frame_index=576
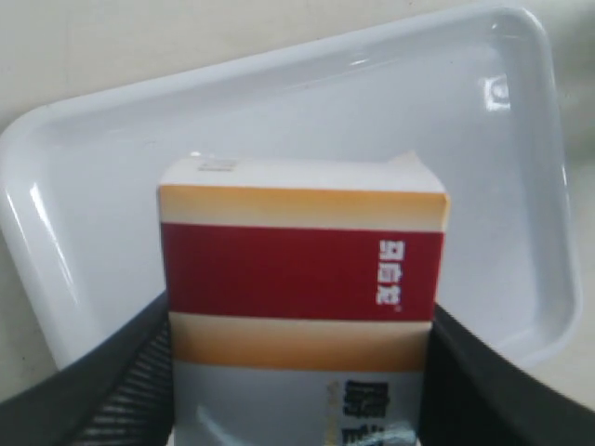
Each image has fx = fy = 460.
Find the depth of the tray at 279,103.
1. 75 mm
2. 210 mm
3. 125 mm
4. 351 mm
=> 2. 210 mm
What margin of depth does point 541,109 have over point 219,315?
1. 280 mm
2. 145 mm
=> 2. 145 mm
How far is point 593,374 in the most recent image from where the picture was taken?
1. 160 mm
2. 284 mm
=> 2. 284 mm
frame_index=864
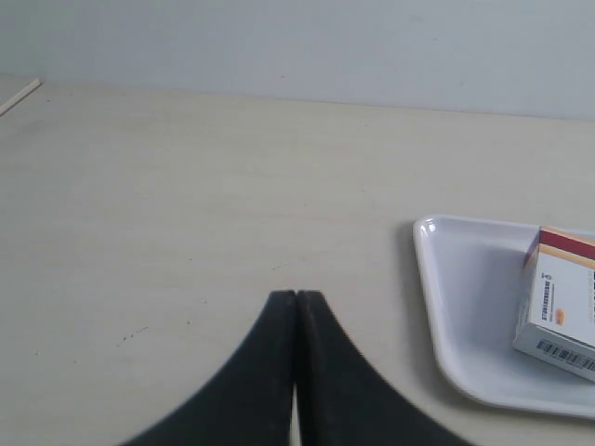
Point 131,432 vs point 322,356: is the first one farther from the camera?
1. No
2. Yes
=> 2. Yes
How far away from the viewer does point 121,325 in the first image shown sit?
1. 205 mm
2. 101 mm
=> 1. 205 mm
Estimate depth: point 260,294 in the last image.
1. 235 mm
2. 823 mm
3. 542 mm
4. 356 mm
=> 4. 356 mm
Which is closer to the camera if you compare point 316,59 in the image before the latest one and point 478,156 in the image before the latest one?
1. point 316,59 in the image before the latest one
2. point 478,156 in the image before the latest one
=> 1. point 316,59 in the image before the latest one
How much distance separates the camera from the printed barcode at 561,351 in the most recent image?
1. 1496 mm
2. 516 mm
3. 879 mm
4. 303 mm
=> 4. 303 mm
